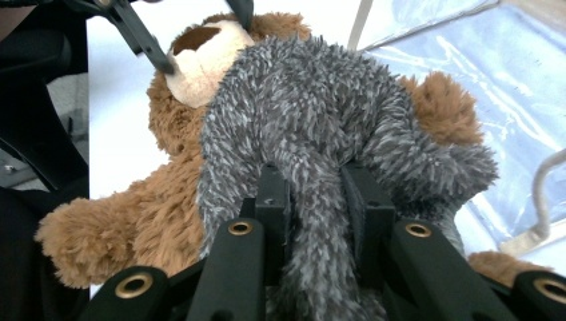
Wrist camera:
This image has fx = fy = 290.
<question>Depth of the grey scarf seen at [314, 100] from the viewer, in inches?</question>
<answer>~3.8 inches</answer>
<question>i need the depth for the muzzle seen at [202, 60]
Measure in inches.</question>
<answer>~6.8 inches</answer>
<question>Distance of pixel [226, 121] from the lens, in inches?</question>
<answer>~4.3 inches</answer>
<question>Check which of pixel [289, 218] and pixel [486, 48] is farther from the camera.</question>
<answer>pixel [486, 48]</answer>
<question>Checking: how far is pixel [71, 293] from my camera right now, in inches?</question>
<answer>~10.9 inches</answer>
